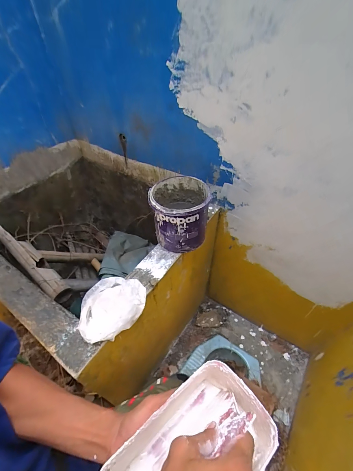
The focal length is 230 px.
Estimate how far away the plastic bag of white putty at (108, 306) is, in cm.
59.9
